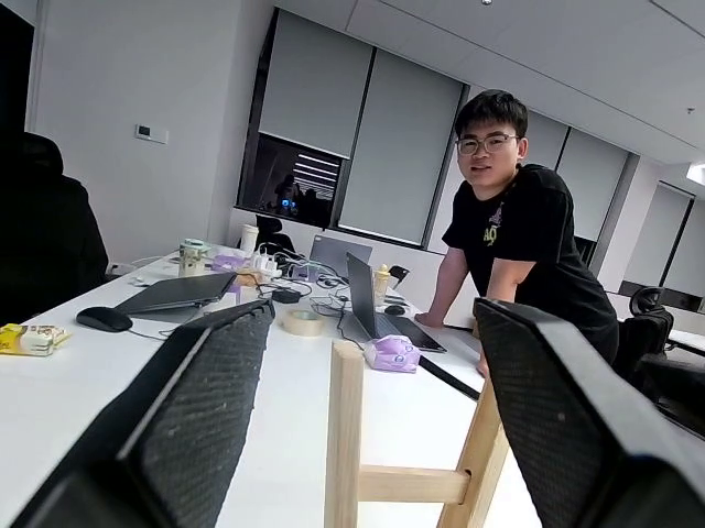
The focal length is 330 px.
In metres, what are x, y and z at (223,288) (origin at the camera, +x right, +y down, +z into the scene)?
(-0.376, 0.008, 0.886)

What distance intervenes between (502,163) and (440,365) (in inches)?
23.28

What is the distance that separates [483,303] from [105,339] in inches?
30.29

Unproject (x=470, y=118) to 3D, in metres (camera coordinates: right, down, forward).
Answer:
(0.288, -0.456, 0.910)

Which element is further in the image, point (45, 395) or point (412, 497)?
point (45, 395)

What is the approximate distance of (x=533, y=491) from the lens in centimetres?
6.8

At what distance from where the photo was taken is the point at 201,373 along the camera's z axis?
62mm

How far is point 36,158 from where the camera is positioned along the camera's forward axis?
1170 millimetres

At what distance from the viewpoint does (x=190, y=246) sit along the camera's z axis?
1.058 metres

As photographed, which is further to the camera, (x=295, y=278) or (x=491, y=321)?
(x=295, y=278)

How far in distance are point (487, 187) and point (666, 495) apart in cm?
108.2

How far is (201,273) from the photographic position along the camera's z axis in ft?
3.605

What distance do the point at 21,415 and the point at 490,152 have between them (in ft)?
3.494

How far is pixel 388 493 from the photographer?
0.271m

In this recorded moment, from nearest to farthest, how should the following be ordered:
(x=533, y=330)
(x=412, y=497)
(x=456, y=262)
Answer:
(x=533, y=330)
(x=412, y=497)
(x=456, y=262)

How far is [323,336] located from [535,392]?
893mm

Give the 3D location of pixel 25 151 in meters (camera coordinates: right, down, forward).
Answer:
(-1.174, -0.466, 1.142)

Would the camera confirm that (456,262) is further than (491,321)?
Yes

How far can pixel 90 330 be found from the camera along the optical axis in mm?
661

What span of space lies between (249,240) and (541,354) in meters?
1.788

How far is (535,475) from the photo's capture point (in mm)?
67

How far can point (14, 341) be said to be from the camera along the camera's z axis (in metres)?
0.519

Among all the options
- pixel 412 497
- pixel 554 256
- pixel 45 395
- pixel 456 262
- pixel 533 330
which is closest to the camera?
pixel 533 330
